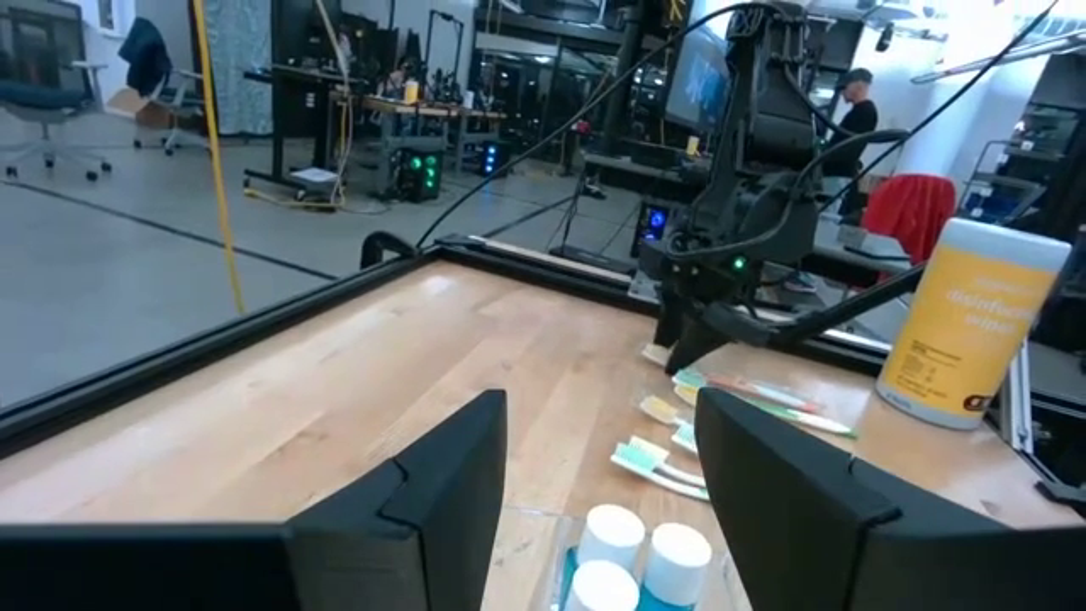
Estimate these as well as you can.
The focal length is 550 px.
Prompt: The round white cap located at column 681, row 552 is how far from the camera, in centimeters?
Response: Approximately 20.5 cm.

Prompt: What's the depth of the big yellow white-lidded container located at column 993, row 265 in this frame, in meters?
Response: Looks like 0.540 m.

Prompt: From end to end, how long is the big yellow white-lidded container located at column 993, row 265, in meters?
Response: Looks like 0.211 m.

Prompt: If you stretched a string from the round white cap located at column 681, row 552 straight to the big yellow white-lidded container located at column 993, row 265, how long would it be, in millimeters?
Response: The distance is about 535 mm.

